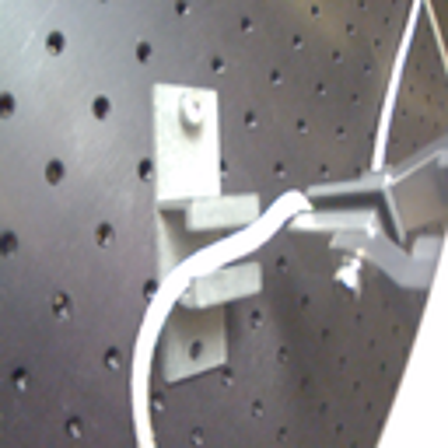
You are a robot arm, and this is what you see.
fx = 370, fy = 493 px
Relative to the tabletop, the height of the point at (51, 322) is 0.000 m.
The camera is 0.129 m above the tabletop.
